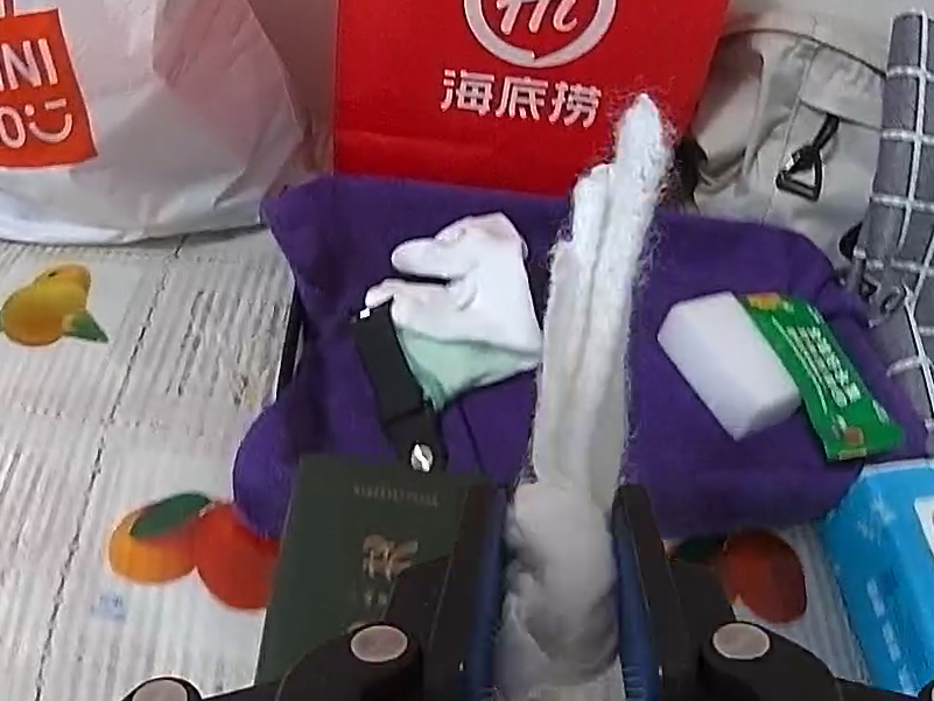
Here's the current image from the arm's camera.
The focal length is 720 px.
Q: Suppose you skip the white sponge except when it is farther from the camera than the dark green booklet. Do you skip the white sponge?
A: no
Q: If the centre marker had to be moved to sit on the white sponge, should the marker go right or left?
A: right
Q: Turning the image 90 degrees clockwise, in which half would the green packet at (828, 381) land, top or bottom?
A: bottom
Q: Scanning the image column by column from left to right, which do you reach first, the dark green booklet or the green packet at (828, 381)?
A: the dark green booklet
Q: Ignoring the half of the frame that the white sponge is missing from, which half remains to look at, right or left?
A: right
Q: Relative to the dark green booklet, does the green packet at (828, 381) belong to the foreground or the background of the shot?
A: the background
